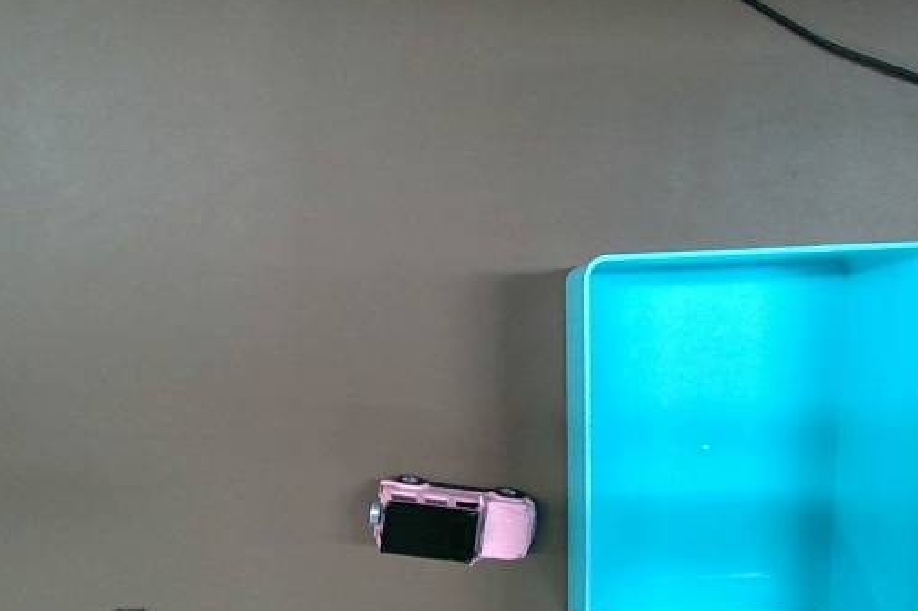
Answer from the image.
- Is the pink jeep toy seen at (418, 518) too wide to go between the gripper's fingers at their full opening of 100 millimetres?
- No
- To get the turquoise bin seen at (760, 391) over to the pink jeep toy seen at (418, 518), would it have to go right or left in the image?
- Left
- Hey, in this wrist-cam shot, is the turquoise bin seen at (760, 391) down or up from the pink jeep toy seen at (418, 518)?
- Up
